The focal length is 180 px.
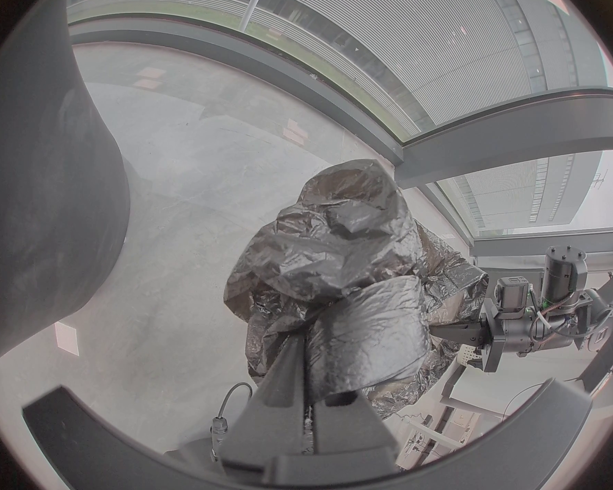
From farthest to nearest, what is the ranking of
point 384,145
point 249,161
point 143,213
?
point 384,145 > point 249,161 > point 143,213

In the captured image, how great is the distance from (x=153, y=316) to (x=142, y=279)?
66mm

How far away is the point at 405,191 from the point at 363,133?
11.85 inches

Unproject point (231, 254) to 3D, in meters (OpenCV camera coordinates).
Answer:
(-0.137, 0.017, 0.311)

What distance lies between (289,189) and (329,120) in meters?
0.27

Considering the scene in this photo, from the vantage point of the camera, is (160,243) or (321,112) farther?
(321,112)

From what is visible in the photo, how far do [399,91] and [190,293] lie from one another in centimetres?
71.8

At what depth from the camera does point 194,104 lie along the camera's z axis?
266mm

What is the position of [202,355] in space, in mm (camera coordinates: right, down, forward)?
(-192, 205, 270)

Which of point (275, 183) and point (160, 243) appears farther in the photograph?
point (275, 183)

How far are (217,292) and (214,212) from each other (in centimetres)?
14.4

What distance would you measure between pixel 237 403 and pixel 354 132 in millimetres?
772

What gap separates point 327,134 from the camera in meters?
0.43

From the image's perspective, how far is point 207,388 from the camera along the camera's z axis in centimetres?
26.5

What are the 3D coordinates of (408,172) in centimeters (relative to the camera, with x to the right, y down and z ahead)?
(35.6, -25.3, 54.8)

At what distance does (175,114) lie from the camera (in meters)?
0.25

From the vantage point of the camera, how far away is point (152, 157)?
0.23m

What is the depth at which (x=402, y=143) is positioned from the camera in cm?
56.4

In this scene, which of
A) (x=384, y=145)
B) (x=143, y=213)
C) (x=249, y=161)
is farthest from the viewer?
(x=384, y=145)

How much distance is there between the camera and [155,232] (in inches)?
9.55

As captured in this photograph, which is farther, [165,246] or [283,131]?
[283,131]

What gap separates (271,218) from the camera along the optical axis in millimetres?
352

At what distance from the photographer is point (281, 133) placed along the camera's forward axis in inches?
14.34
